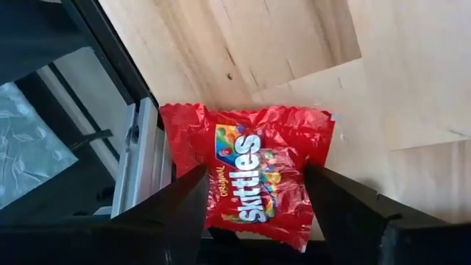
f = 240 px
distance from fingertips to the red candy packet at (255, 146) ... 16 millimeters
